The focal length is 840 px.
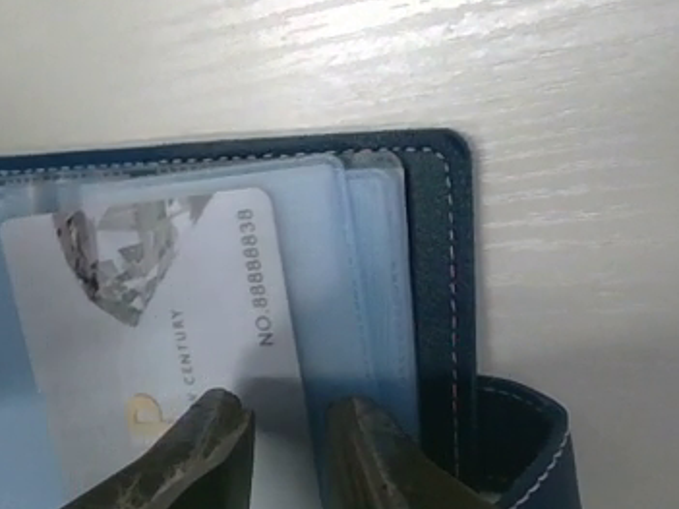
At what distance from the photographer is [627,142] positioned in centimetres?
12.9

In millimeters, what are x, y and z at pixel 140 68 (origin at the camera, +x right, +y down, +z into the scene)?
(-38, -35, 158)

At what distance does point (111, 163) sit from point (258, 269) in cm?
3.9

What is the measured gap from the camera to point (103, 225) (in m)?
0.158

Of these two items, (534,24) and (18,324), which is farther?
(18,324)

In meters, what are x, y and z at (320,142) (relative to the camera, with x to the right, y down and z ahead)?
(-0.004, -0.019, 0.147)

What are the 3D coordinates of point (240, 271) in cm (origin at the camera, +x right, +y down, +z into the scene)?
(-1.8, 0.3, 14.9)

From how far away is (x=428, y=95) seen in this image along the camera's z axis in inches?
5.47

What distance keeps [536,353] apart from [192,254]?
6.3 cm

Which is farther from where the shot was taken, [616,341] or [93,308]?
[93,308]

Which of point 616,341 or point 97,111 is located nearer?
point 616,341

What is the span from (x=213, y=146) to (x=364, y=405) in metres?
0.056

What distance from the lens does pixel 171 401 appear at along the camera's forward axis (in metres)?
0.159

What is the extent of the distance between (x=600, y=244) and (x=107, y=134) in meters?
0.094

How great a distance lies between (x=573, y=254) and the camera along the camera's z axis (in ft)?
0.446

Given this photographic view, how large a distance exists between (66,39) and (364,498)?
0.364 ft

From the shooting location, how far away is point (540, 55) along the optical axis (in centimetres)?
13.1

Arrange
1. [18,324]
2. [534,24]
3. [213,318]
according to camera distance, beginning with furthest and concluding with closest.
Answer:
[18,324] > [213,318] > [534,24]

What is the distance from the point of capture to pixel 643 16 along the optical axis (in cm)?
12.5

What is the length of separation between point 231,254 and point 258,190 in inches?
0.50

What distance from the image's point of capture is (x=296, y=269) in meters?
0.146

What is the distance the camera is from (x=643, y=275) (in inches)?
5.22

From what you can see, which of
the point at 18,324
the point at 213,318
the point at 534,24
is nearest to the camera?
the point at 534,24
